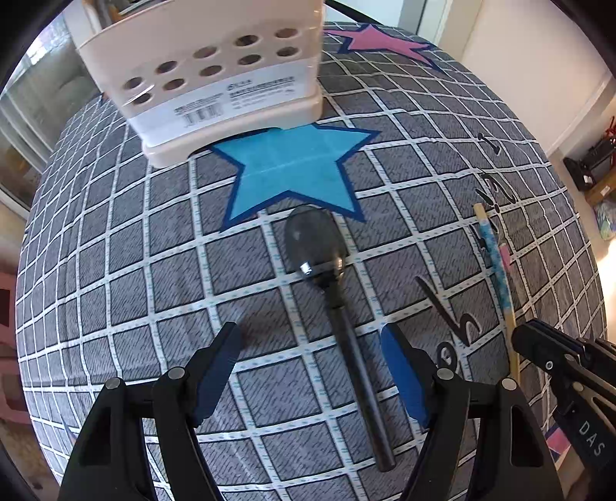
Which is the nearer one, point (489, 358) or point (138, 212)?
point (489, 358)

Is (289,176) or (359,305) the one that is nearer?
(359,305)

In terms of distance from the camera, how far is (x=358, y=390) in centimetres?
11.0

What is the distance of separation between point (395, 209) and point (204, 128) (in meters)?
0.146

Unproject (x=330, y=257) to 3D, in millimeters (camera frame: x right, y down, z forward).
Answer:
(11, -3, 132)

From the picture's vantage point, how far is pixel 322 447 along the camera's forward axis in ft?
0.328

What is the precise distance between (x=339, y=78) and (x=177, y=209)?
0.204 metres

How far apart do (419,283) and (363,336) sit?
0.045 meters

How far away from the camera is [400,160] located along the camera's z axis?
6.12 inches

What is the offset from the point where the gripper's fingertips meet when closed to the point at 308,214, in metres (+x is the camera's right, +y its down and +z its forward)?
(-0.001, -0.064, 0.010)

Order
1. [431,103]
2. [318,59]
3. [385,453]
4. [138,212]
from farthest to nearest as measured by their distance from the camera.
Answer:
[431,103], [138,212], [318,59], [385,453]

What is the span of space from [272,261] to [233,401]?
81mm

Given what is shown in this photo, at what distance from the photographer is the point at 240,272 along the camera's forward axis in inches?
5.10

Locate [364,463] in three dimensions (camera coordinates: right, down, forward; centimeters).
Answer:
(3.0, 11.2, 9.6)

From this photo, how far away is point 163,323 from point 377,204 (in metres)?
0.152

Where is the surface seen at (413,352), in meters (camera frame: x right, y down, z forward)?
(0.042, 0.036, 0.086)

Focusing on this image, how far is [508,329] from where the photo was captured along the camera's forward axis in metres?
0.118

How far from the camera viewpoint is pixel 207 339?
11.8cm

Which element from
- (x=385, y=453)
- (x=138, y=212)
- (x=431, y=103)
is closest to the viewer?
(x=385, y=453)

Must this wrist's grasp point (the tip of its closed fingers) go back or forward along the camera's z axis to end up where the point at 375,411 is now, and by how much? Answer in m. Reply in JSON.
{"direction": "back", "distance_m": 0.025}

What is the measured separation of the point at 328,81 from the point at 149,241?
220 millimetres

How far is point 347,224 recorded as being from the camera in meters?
0.139

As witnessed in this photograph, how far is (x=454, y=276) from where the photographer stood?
129mm

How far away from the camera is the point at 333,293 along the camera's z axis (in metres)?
0.126

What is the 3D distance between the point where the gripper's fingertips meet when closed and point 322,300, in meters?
0.017

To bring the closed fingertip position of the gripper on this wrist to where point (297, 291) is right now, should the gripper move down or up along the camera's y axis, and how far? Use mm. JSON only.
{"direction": "up", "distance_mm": 20}

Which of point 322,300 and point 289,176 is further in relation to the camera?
point 289,176
